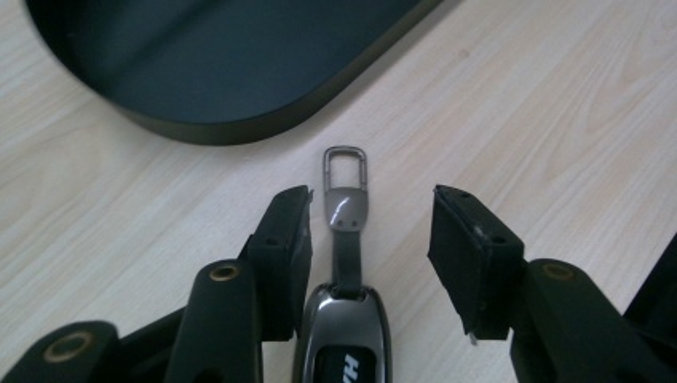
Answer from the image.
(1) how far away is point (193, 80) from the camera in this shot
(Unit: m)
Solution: 0.172
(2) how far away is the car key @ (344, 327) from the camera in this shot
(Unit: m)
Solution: 0.139
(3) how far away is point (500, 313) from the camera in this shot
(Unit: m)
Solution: 0.074
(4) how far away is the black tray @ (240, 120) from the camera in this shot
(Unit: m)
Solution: 0.142
